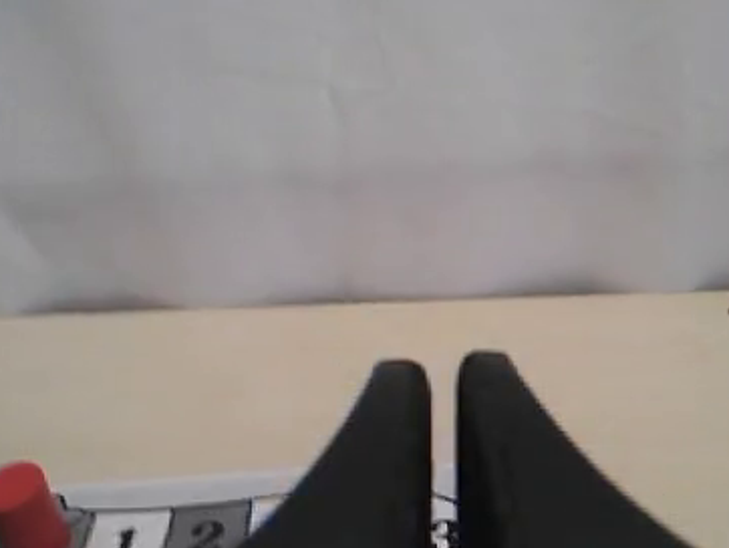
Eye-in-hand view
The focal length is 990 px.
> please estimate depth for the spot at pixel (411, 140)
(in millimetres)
About 644 millimetres.
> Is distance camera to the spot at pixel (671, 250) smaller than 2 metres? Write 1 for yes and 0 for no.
1
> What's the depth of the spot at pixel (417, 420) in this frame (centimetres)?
About 10.0 centimetres.
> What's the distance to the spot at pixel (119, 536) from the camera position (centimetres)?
About 58.9 centimetres.
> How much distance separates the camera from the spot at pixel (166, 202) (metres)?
About 0.693 metres.
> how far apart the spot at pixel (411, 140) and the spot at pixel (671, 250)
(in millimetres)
About 201 millimetres.
